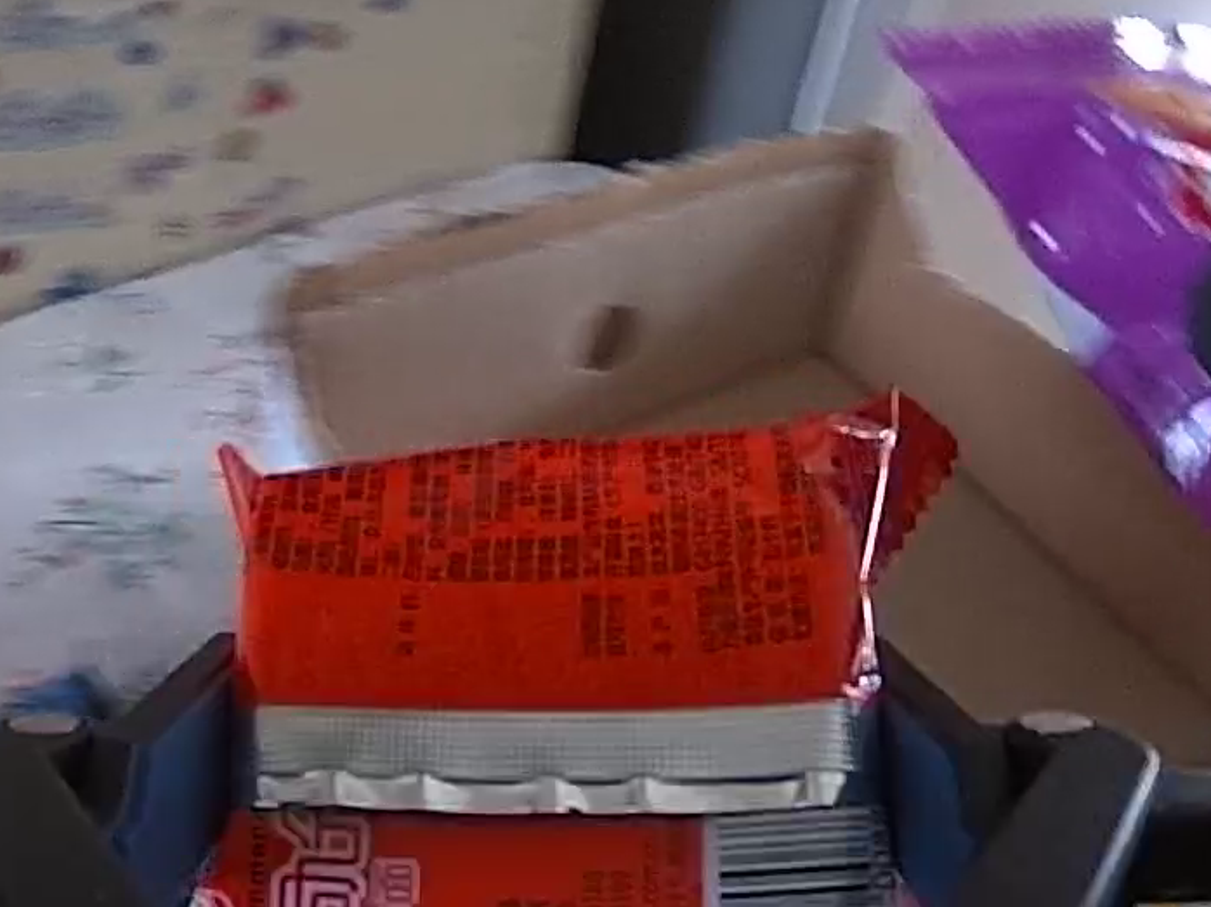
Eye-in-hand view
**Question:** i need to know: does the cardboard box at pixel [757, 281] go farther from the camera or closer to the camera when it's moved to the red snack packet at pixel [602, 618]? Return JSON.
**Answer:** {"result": "closer"}

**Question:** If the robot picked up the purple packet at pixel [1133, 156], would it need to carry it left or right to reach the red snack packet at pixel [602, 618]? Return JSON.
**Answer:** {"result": "left"}

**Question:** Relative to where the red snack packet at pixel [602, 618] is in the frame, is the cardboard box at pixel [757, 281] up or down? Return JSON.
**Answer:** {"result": "up"}

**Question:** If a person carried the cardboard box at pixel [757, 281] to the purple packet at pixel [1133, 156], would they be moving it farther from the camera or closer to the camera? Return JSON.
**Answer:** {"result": "closer"}

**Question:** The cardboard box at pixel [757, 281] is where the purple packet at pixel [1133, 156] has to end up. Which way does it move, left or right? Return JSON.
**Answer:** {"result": "left"}

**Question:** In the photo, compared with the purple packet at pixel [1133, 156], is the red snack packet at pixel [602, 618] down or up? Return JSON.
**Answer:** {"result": "down"}

